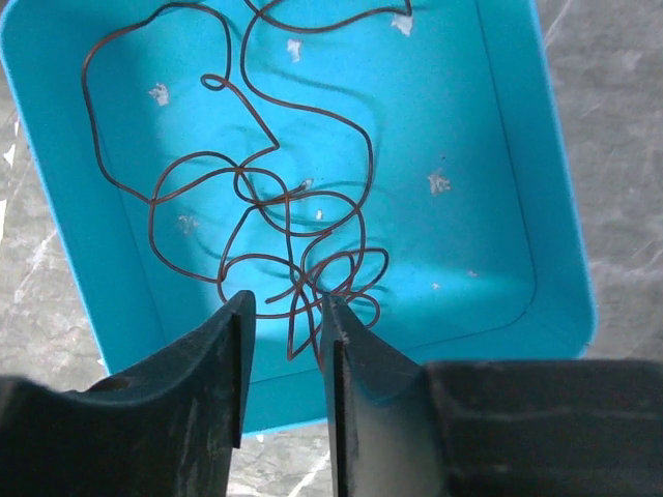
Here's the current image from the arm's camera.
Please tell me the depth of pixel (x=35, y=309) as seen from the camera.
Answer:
0.231 metres
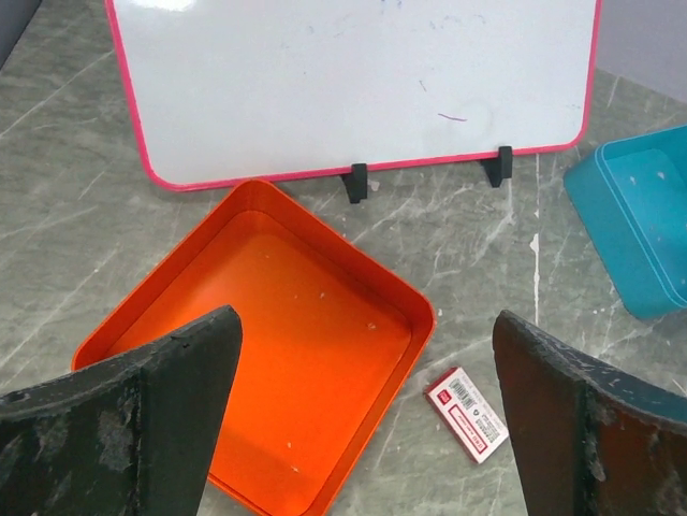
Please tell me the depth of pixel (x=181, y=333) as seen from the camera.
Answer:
0.116 metres
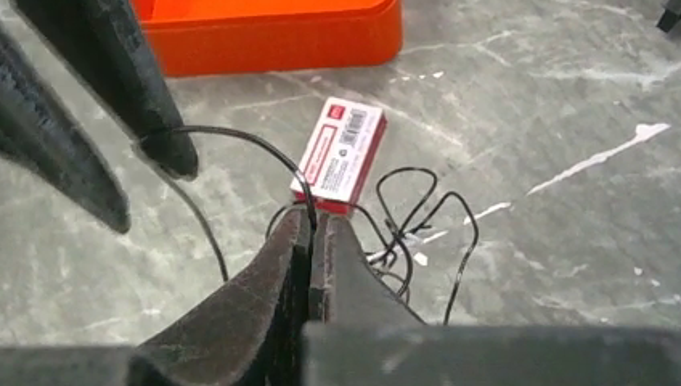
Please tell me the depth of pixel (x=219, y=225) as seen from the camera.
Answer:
0.437 metres
